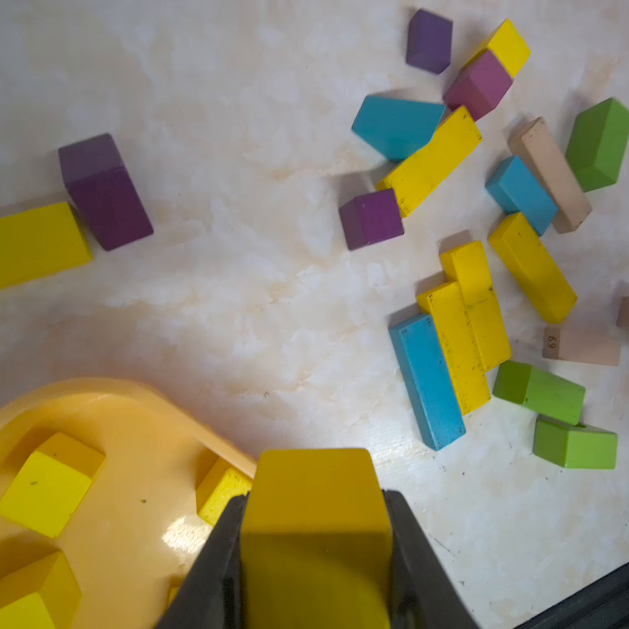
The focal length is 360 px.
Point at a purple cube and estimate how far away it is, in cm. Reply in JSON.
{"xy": [97, 181], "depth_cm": 18.2}
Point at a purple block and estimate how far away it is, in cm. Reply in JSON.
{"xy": [430, 28], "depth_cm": 26.2}
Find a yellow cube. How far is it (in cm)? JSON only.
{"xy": [43, 495], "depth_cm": 17.1}
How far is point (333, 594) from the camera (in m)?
0.072
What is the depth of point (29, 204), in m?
0.197
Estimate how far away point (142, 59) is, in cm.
21.4
